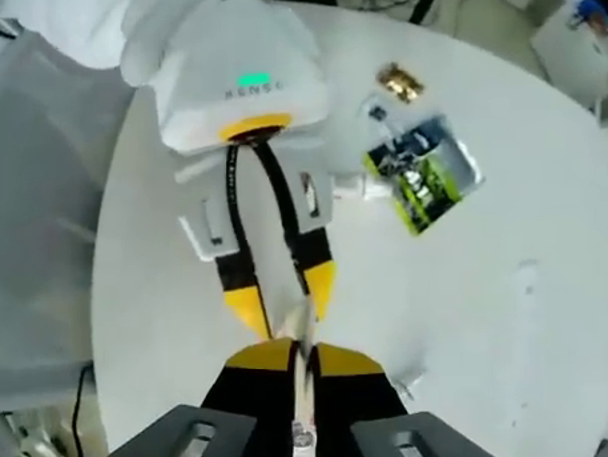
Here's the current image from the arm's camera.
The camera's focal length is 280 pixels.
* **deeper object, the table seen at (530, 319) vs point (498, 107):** point (498, 107)
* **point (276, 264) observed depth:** 289 millimeters
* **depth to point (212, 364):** 261 millimeters
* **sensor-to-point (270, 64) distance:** 76 millimeters
